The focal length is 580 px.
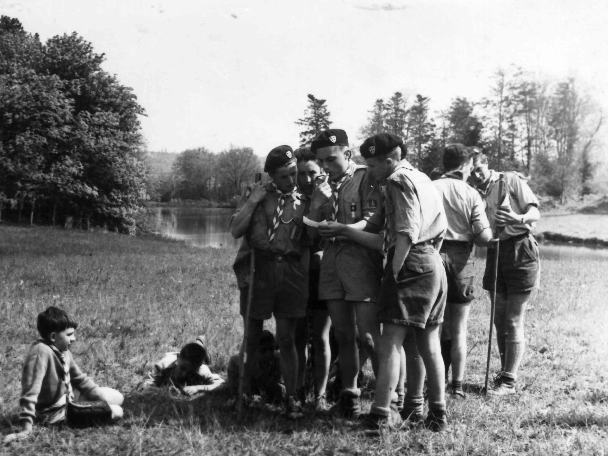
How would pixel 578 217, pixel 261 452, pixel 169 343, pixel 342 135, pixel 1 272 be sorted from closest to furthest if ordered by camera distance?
pixel 261 452
pixel 342 135
pixel 169 343
pixel 1 272
pixel 578 217

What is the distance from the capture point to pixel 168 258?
54.1 feet

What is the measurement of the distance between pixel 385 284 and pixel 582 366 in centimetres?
297

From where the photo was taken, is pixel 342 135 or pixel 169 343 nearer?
pixel 342 135

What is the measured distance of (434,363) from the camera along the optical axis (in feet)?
13.2

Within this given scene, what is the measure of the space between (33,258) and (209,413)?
11.4m

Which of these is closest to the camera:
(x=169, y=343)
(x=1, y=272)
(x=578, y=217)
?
(x=169, y=343)

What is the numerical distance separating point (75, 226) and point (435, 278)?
34503mm

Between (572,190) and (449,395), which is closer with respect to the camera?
(449,395)

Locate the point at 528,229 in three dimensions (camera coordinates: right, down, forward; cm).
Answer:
(200, 1, 519)

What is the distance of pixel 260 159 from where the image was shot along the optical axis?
2475 inches

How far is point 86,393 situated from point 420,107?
1843 inches

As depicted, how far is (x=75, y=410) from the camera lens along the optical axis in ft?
13.4

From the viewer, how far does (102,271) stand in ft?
38.5

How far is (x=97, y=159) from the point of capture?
110 ft

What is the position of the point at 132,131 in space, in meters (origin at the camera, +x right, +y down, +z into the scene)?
(-10.80, -6.08, 36.68)

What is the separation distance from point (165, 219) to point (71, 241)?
111 ft

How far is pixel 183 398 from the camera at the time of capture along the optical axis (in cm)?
496

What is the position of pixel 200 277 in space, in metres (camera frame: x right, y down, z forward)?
(-2.06, 0.99, 11.57)

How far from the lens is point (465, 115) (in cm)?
4419

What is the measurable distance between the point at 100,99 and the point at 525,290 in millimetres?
34091

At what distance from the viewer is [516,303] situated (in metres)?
5.13

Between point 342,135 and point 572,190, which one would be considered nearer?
point 342,135
